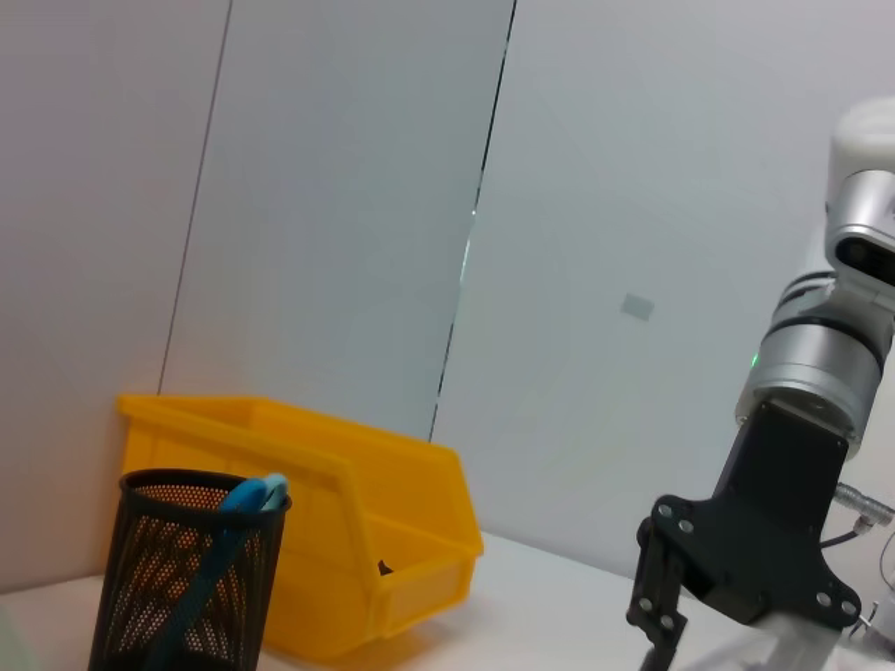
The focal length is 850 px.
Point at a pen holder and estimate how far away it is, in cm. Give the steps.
Location: (182, 580)
Edge pixels: (108, 559), (272, 588)
Span in pixels = sqrt((272 - 108)^2 + (588 - 559)^2) = 167 px
Real span: about 7.7 cm
Depth = focal length * real span / span in pixels = 850 * 7.7 / 167 = 39.2 cm
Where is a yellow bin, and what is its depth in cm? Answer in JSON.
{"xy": [364, 540], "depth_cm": 47.2}
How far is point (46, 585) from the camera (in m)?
0.540
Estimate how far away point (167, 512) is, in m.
0.383
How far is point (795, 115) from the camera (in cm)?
81.8
